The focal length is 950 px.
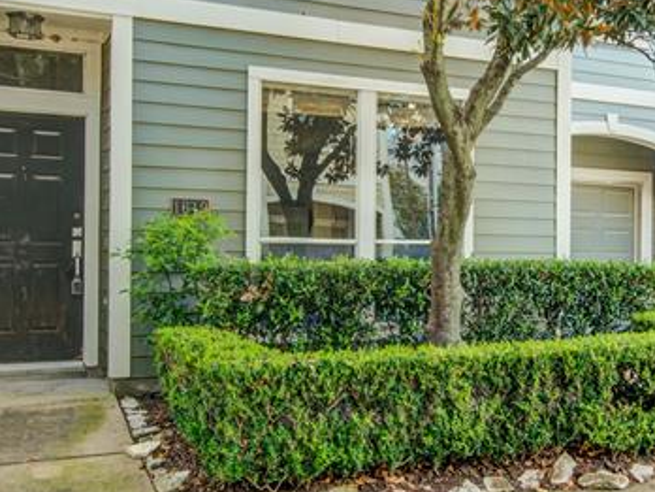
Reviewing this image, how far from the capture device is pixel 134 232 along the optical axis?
23.5 feet

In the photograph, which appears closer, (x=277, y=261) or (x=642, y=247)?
(x=277, y=261)

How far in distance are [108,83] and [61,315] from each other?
5.98ft

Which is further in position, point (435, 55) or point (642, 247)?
point (642, 247)

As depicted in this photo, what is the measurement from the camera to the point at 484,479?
5.14 metres

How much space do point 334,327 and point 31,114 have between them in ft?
9.45

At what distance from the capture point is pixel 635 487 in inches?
202

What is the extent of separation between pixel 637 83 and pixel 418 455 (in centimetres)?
661

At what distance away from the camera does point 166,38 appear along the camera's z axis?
7.20 meters

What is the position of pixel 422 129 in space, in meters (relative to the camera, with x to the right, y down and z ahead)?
(0.82, -1.00, 7.97)

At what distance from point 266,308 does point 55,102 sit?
2.47 meters

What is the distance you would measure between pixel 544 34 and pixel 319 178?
10.7ft

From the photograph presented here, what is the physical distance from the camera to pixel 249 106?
24.4 ft

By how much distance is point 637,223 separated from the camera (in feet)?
38.8

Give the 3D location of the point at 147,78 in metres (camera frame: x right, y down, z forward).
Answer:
(-1.29, -1.25, 7.16)

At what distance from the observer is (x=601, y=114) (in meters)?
10.1

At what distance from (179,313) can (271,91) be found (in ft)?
6.45

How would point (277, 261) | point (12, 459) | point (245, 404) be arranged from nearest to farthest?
point (245, 404), point (12, 459), point (277, 261)

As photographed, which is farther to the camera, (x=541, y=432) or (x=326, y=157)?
(x=326, y=157)

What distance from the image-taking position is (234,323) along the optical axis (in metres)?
6.53

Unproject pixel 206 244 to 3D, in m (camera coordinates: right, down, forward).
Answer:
(-0.80, -0.03, 6.75)

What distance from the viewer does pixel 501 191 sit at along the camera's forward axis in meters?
8.24

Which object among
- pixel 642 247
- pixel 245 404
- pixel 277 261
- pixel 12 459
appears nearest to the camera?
pixel 245 404
